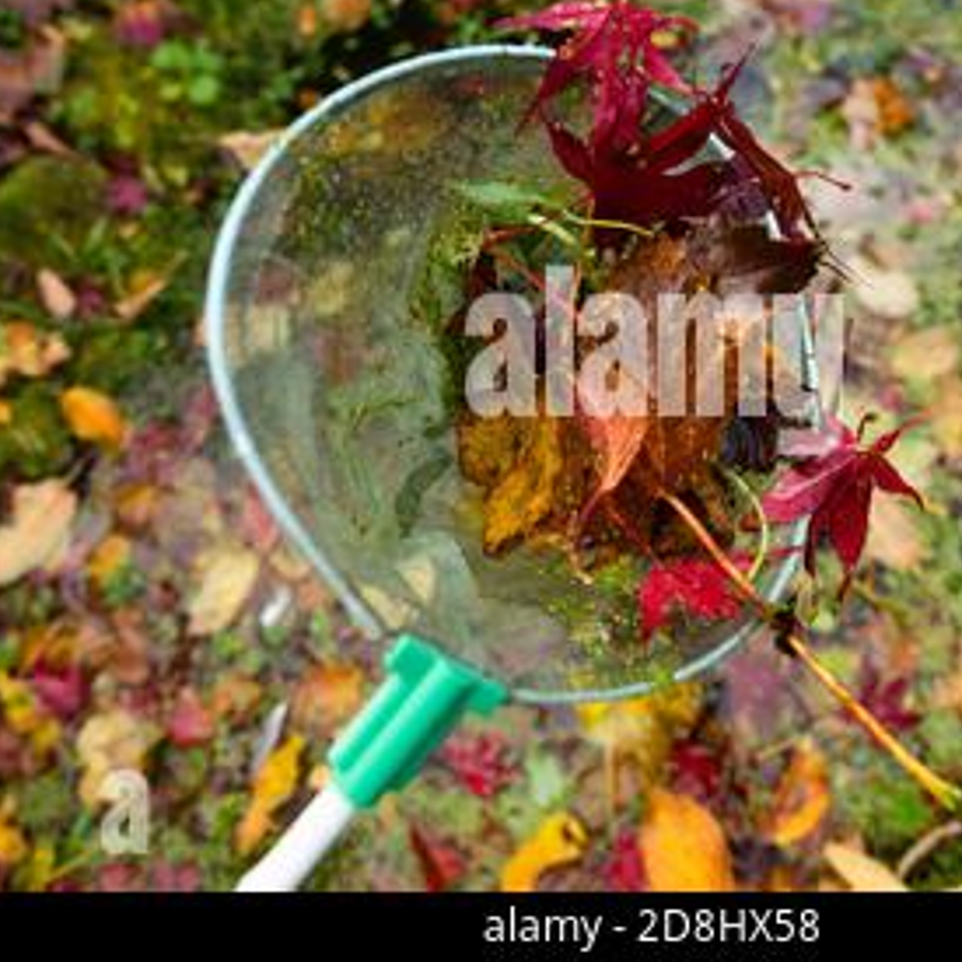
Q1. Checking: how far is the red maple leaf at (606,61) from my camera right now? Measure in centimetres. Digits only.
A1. 60.6

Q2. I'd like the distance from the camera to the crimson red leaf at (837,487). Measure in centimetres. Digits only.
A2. 61.9

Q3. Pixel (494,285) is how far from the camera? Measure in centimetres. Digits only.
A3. 64.2

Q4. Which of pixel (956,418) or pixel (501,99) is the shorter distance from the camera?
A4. pixel (501,99)

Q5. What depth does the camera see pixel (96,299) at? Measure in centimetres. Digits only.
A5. 113.3

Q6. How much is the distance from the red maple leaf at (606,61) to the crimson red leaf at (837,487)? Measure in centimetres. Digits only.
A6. 17.5

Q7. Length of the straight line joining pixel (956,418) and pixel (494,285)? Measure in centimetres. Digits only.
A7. 53.5

